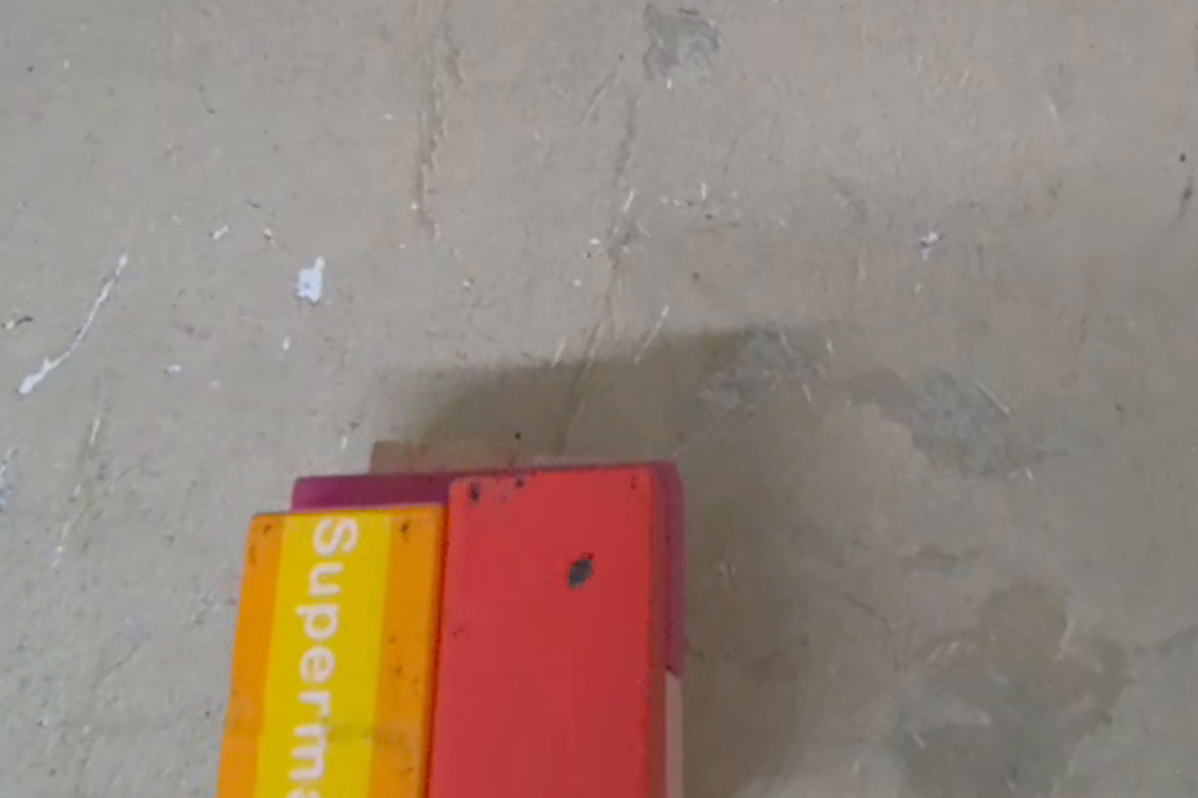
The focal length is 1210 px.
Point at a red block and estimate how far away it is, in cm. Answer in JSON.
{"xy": [559, 634], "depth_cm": 16.4}
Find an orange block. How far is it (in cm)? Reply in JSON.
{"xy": [344, 575], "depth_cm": 16.9}
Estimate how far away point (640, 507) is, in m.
0.169
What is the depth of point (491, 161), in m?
0.243
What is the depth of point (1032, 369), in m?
0.217
